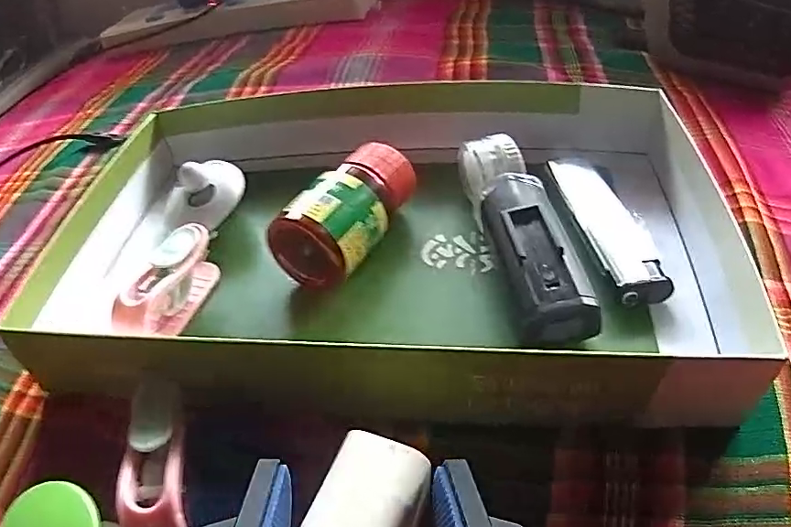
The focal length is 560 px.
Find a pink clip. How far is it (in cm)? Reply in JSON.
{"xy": [178, 277], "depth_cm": 18.6}
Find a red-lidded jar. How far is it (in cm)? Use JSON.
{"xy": [326, 231], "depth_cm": 17.9}
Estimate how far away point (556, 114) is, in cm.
22.2
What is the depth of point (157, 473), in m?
0.140
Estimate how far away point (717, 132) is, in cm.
24.2
